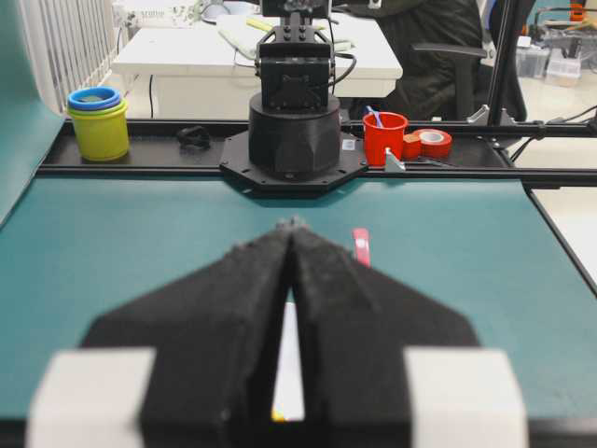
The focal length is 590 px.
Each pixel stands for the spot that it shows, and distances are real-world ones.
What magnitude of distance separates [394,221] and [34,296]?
404 millimetres

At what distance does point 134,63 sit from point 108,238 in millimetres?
814

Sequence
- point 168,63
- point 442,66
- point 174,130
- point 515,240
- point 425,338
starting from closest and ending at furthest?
point 425,338
point 515,240
point 174,130
point 168,63
point 442,66

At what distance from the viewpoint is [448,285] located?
23.78 inches

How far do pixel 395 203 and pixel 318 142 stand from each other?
123 mm

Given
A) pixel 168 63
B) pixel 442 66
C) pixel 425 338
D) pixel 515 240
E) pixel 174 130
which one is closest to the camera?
pixel 425 338

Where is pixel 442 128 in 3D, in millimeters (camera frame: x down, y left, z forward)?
(-146, -248, 951)

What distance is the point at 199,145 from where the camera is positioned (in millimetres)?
882

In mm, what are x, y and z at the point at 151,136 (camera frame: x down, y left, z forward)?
(-128, 211, 918)

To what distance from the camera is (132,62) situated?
1.38 m

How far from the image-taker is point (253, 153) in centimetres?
77.8

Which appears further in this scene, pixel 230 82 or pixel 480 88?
pixel 480 88

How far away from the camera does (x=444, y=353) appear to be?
63mm

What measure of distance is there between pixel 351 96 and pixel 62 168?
798 mm

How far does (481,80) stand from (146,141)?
124.1cm

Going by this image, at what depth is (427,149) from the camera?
866mm

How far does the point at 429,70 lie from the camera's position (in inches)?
71.24

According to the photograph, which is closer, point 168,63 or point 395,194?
point 395,194

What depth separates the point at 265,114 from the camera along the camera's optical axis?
72.4 cm

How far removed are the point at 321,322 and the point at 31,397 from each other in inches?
18.78

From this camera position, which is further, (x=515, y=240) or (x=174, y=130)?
(x=174, y=130)

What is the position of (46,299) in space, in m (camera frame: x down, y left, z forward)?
(0.078, 0.237, 0.579)

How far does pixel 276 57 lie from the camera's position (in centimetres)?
70.4
